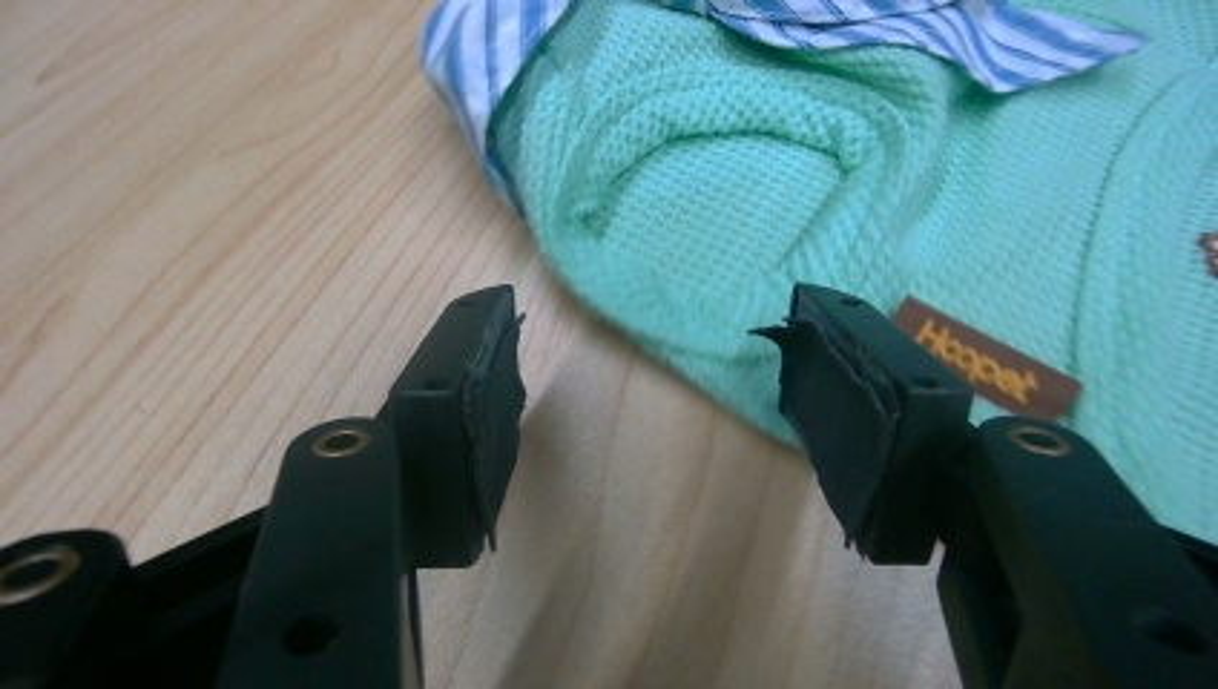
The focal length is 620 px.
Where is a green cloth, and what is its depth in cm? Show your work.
Pixel: (733, 167)
Edge pixels: (558, 269), (1205, 269)
Apparent span = 1205 - 558 = 647 px
True span ≈ 12.3 cm
Distance = focal length · true span / apparent span = 620 · 12.3 / 647 = 11.8 cm
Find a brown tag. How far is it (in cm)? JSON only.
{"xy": [1032, 391], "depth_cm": 10.5}
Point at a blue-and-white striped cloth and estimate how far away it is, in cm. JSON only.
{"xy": [1018, 47], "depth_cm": 14.1}
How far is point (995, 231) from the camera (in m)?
0.124
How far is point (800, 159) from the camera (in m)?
0.130
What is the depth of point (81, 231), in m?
0.134
